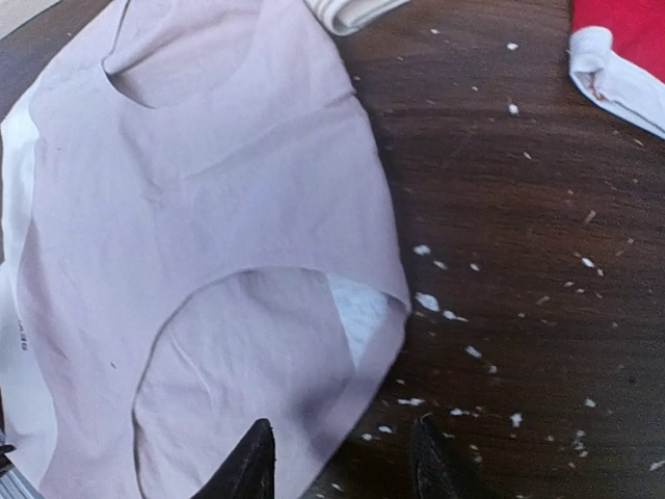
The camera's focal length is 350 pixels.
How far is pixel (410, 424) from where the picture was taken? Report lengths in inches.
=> about 3.7 in
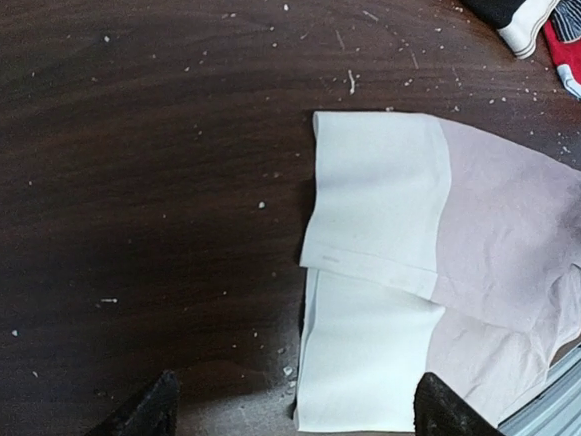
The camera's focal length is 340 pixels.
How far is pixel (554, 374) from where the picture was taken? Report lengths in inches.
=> about 8.5 in
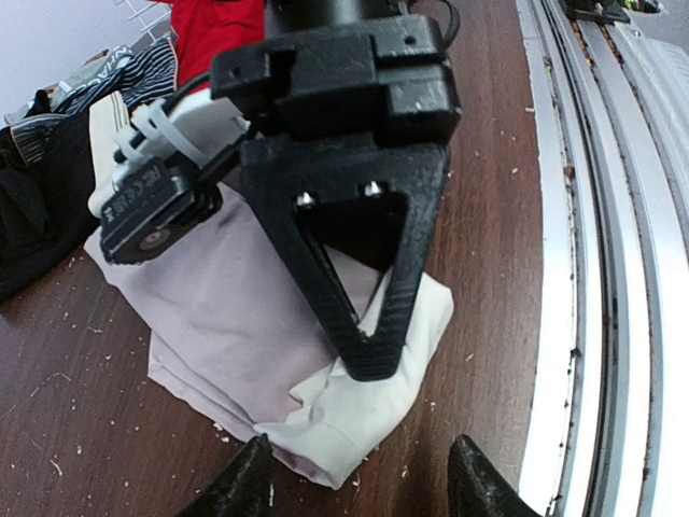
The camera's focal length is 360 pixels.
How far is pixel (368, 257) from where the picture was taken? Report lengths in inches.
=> about 5.8 in
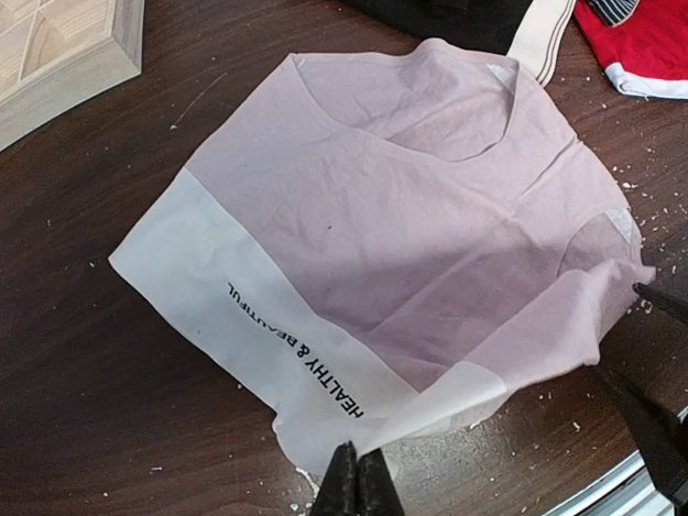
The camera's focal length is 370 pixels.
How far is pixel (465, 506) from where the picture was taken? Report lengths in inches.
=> about 7.3 in
